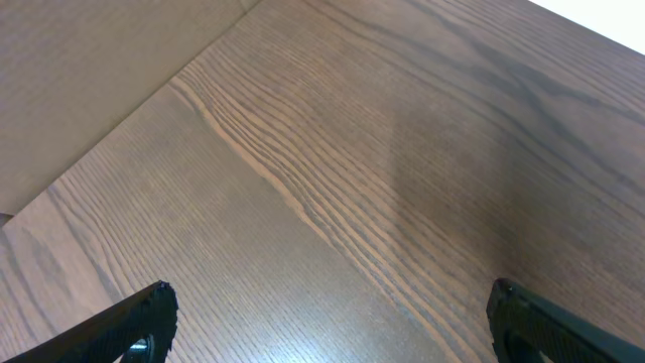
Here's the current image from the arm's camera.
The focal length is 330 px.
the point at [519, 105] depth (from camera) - 32.7 centimeters
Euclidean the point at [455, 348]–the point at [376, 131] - 21.0 centimeters
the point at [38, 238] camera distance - 36.1 centimeters
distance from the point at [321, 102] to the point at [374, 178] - 10.8 centimeters
